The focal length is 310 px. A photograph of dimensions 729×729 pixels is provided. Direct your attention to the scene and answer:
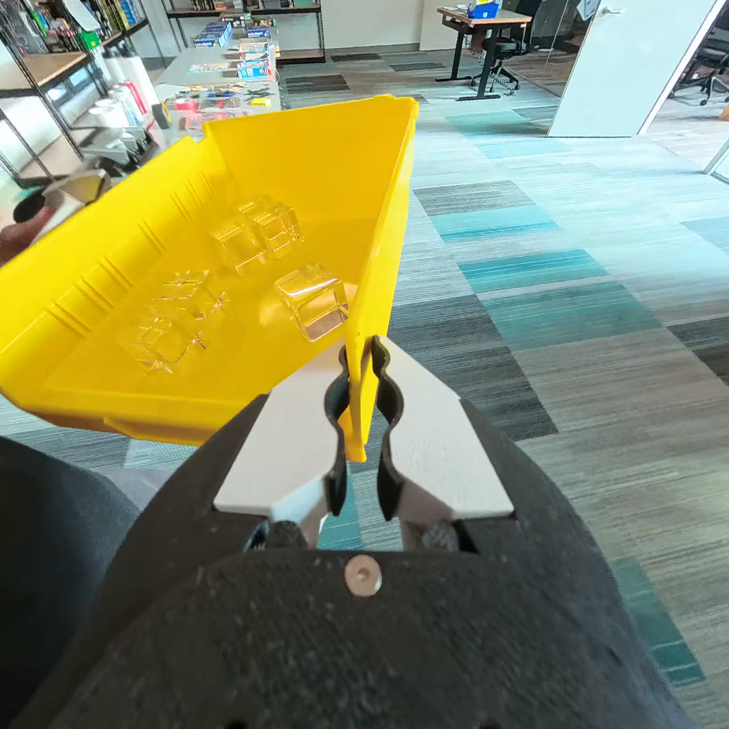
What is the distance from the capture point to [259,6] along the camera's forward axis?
4904mm

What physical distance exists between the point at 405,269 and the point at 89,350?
197.1 centimetres

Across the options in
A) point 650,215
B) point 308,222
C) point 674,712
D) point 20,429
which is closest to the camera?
point 674,712

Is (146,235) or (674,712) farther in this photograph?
(146,235)

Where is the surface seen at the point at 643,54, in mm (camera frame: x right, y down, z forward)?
(2537, -2820, 2779)

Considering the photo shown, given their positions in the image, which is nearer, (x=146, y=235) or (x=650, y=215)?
(x=146, y=235)

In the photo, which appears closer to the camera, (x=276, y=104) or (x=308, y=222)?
(x=308, y=222)

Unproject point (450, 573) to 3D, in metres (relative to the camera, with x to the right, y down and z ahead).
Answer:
(0.014, 0.034, 0.050)

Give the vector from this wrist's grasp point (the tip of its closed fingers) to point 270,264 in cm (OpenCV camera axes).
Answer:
(-9.3, -8.4, 14.9)

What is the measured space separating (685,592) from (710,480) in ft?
1.557

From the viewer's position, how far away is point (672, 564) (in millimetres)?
1052

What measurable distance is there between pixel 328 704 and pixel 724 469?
1.932 meters

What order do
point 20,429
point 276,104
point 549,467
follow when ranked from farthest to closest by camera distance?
point 276,104 > point 20,429 > point 549,467

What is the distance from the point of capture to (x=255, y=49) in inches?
90.78

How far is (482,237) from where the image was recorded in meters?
2.233

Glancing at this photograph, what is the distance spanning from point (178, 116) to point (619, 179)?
3.440m

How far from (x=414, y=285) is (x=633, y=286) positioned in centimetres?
136.2

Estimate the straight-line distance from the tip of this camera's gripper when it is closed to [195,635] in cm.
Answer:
12.4

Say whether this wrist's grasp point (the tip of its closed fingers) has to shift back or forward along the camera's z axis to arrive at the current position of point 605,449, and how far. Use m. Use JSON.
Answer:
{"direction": "forward", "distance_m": 1.140}

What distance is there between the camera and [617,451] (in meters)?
1.288

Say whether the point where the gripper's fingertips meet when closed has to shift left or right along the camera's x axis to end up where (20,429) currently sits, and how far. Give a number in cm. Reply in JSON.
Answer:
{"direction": "left", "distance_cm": 153.4}

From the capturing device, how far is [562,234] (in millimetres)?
2241

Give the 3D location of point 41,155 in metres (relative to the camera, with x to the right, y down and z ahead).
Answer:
(-3.113, -2.011, 2.949)

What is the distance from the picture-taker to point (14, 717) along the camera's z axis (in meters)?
0.159

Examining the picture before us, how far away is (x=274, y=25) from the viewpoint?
361.5cm

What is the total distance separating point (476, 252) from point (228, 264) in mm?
2166

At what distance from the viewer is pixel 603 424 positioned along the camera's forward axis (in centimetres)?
135.9
